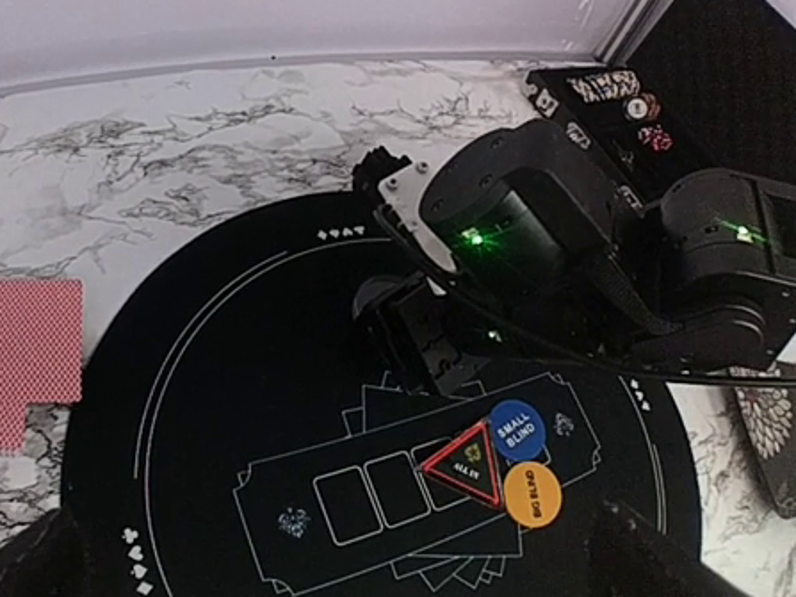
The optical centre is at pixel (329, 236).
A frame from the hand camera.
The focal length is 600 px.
Report the 3D vector pointing from the gripper's fingertips to the red-edged black triangle. Axes: x right, y down, z forward. Units: cm. (8.9, 10.4, 29.2)
